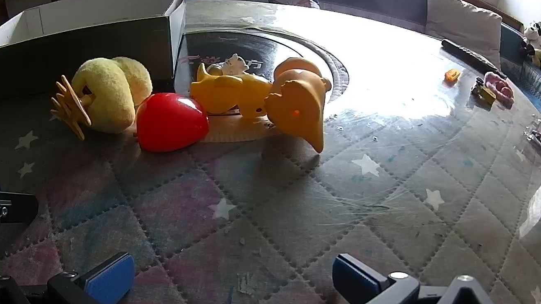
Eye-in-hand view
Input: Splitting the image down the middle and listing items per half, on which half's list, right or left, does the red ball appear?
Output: left
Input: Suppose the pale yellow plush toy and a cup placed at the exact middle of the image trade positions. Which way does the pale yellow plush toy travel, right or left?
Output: right
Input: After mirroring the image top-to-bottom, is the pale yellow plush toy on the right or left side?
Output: left
